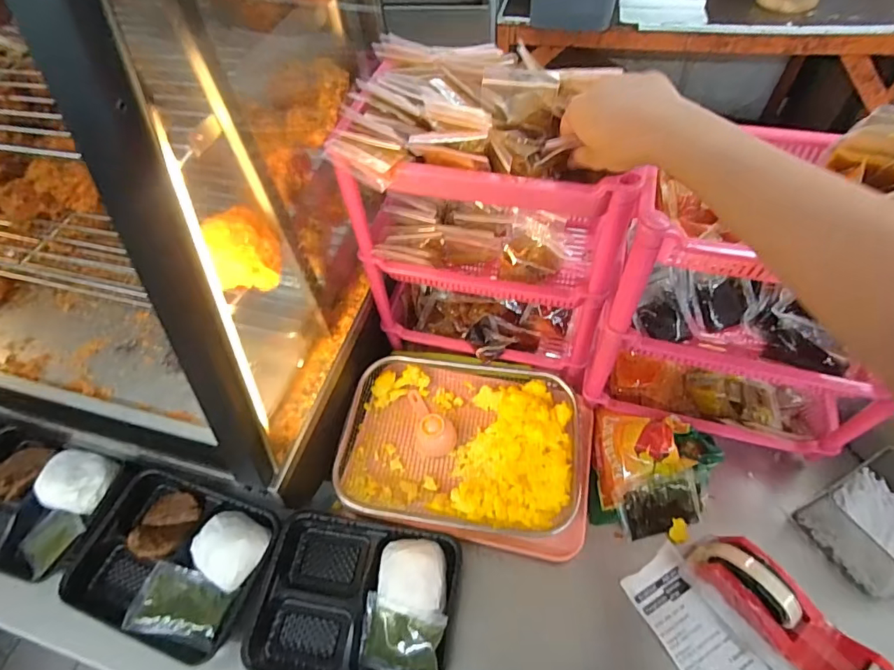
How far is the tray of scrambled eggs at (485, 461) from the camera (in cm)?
61.3
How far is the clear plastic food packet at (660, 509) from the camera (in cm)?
55.5
